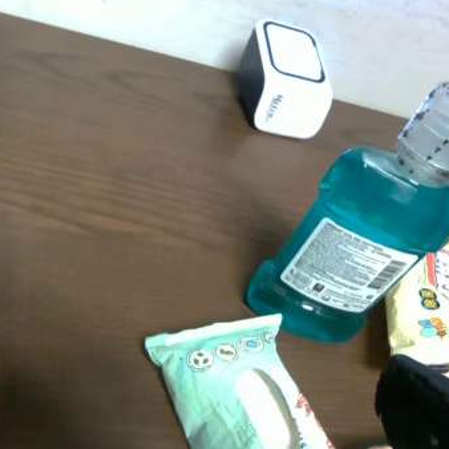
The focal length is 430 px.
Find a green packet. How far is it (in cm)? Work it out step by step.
Position in the image: (249, 420)
Endpoints: (182, 427), (292, 381)
Size in pixels = √((292 − 182)² + (427 − 381)²) = 119 px
Actual size ≈ 6.1 cm
Depth = focal length × actual size / size in pixels = 430 × 6.1 / 119 = 22.0 cm
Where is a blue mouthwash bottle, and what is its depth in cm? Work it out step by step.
Position in the image: (387, 213)
Endpoints: (340, 158), (433, 250)
Size in pixels = √((433 − 340)² + (250 − 158)²) = 131 px
Actual size ≈ 7.2 cm
Depth = focal length × actual size / size in pixels = 430 × 7.2 / 131 = 23.6 cm
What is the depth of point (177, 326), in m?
0.275
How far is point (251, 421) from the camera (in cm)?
20.4
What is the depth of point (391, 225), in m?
0.225
